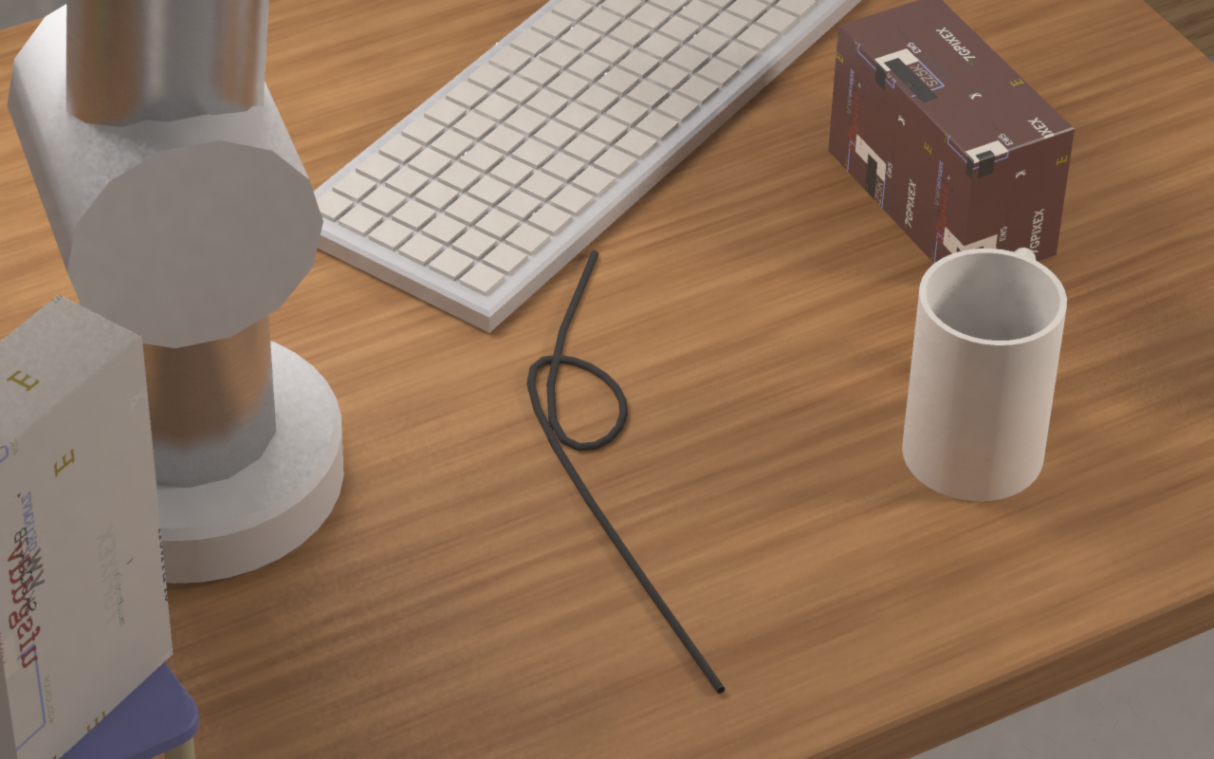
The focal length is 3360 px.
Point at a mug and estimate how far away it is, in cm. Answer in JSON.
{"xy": [981, 383], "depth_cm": 152.0}
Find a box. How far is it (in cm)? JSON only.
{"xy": [947, 134], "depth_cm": 164.1}
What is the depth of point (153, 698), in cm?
133.5
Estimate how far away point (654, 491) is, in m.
1.570
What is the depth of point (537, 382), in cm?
162.4
